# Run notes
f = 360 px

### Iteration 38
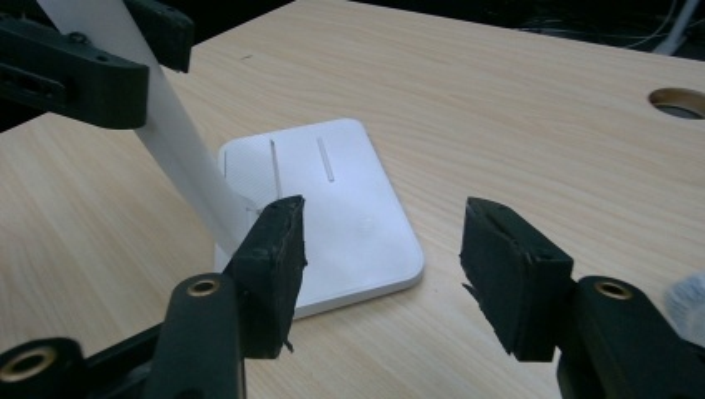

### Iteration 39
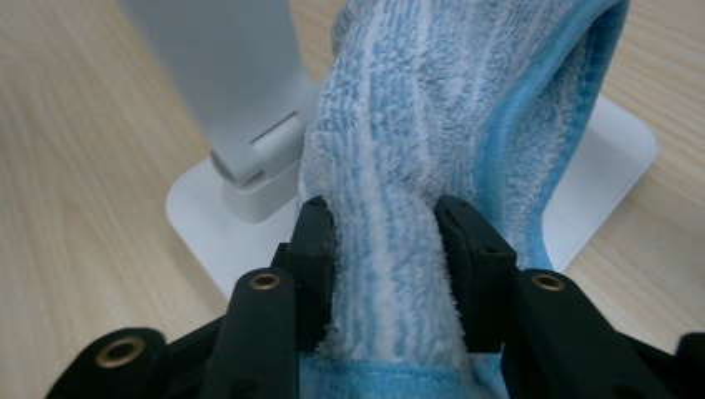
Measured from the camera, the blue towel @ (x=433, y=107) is 9.2cm away.
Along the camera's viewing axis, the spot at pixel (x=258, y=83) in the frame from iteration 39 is 10.1cm out.
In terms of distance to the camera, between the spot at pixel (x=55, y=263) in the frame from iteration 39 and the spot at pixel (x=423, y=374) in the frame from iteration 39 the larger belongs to the spot at pixel (x=55, y=263) in the frame from iteration 39.
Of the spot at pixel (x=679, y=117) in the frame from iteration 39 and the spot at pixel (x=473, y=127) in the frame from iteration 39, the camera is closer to the spot at pixel (x=473, y=127) in the frame from iteration 39.
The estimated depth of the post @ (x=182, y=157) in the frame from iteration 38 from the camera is 16.7cm.
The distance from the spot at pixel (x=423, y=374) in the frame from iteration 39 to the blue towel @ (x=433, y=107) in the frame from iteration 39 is 6.2cm.
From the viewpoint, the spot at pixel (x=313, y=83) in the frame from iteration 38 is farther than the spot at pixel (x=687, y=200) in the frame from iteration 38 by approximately 16.5cm.
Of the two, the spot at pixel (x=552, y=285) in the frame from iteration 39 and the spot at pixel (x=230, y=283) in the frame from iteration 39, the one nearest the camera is the spot at pixel (x=552, y=285) in the frame from iteration 39.
